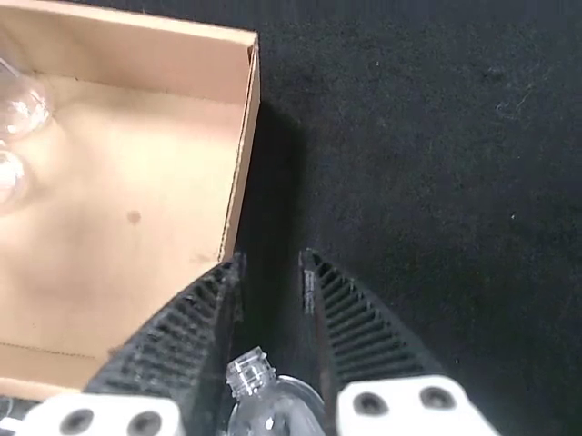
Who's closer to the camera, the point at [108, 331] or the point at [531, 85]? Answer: point at [108, 331]
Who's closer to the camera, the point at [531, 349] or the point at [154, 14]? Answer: point at [531, 349]
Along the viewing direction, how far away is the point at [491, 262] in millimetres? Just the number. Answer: 198
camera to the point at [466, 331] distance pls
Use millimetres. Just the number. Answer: 191
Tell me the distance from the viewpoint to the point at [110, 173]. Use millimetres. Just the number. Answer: 203
